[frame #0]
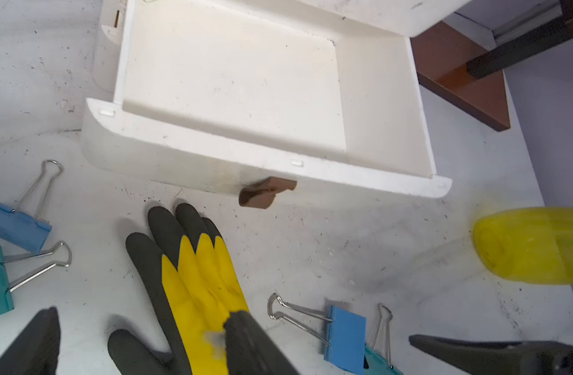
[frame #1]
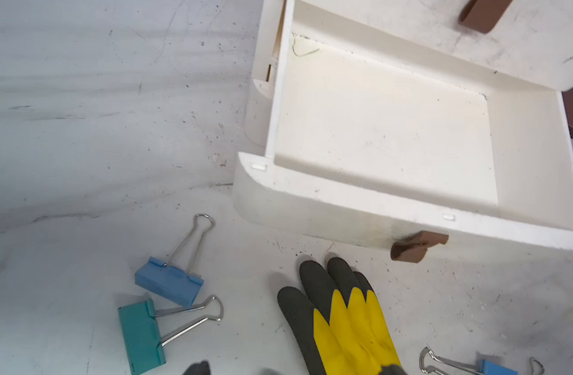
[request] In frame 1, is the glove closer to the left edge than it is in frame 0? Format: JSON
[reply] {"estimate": "no"}
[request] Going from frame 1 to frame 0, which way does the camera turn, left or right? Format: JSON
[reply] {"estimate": "right"}
